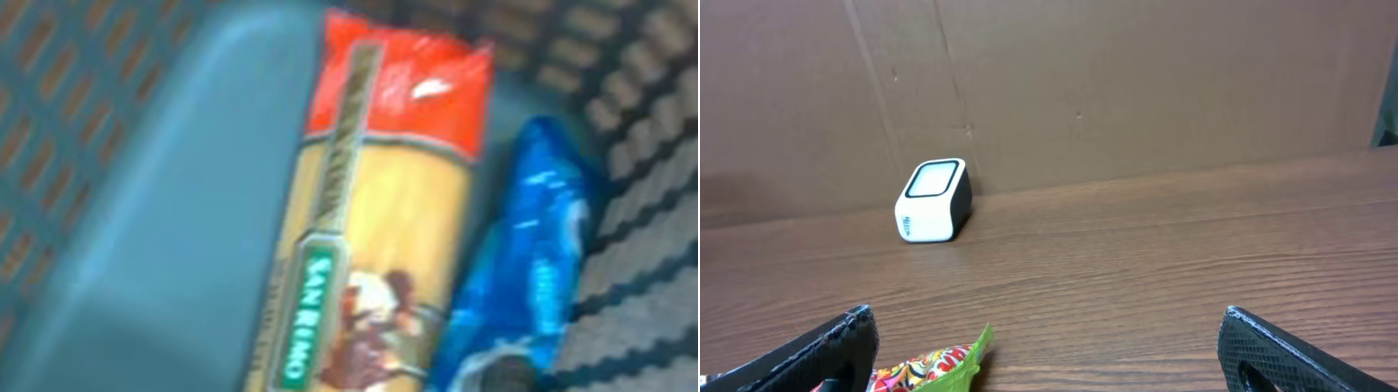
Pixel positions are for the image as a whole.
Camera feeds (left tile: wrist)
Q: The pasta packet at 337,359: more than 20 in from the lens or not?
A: Nope
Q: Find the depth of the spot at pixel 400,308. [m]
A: 0.383 m
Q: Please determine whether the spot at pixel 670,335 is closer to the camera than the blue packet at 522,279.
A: Yep
